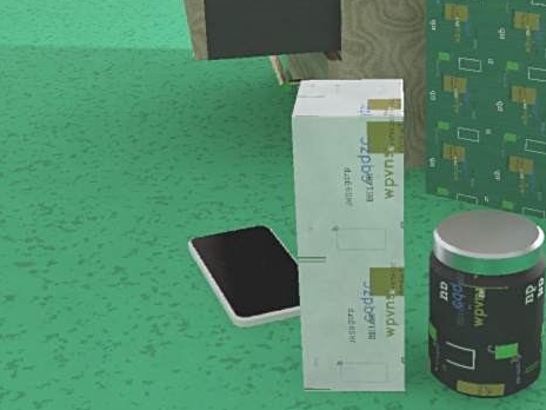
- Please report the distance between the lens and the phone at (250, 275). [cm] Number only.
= 83.6
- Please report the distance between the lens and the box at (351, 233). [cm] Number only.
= 65.3
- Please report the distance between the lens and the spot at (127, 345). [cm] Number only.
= 76.8
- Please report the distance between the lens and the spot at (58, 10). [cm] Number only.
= 167.7
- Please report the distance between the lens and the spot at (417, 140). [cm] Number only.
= 102.2
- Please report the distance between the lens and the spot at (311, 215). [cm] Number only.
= 65.1
